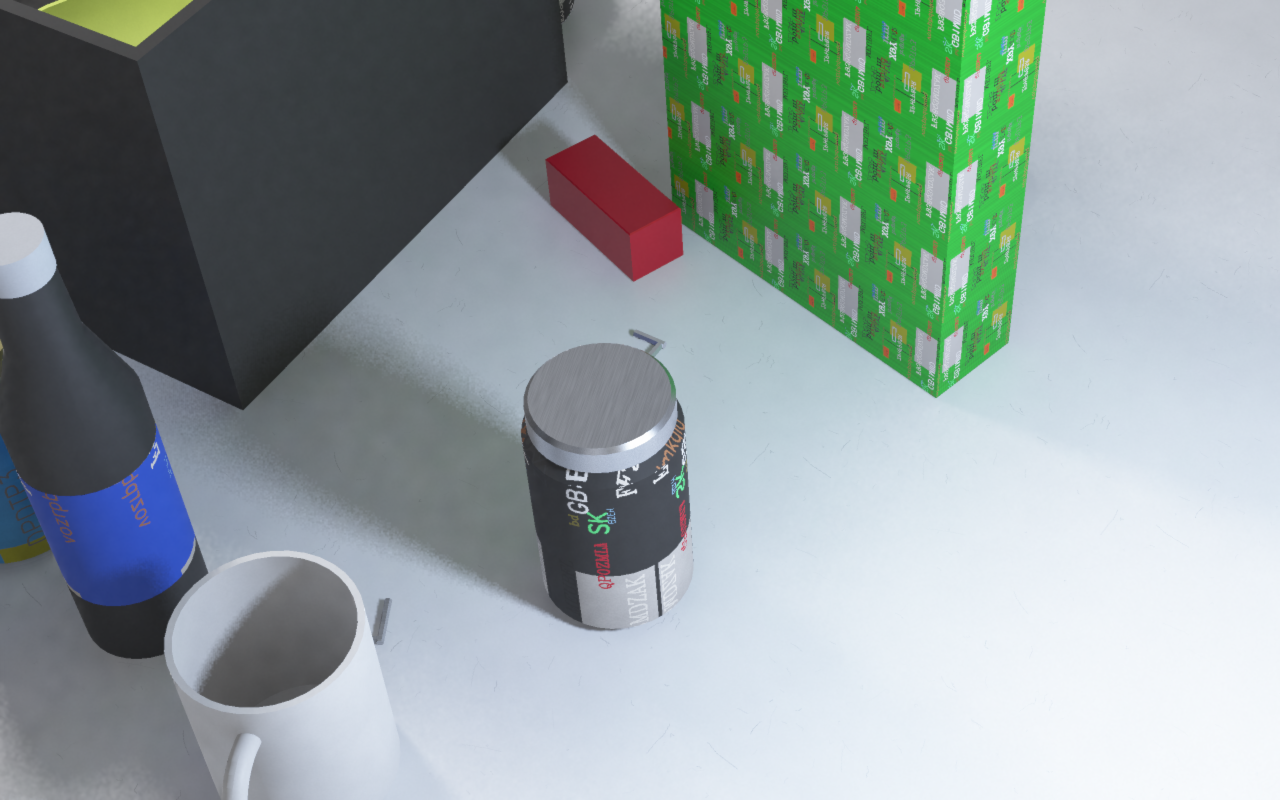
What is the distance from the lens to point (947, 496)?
937 millimetres

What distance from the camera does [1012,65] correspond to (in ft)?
2.816

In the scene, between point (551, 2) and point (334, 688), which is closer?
point (334, 688)

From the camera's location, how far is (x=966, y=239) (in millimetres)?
913

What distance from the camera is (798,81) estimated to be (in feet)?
3.031

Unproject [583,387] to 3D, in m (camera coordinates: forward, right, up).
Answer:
(0.830, -0.024, 0.005)

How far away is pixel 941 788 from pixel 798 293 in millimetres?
296

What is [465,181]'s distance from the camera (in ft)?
3.638

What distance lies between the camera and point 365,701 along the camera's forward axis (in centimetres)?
79.8

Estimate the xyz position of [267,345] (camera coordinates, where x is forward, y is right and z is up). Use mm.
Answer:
(1000, -188, 28)

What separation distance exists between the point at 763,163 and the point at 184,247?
0.284 metres

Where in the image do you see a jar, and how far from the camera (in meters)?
[608,484], 0.817 meters

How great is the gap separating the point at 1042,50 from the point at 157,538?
603mm

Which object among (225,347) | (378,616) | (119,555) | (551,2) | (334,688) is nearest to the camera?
(334,688)

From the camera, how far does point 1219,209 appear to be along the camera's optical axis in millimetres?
1061

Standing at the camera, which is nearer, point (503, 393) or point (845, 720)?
point (845, 720)

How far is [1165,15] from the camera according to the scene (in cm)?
117.9

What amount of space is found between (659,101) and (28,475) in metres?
0.474
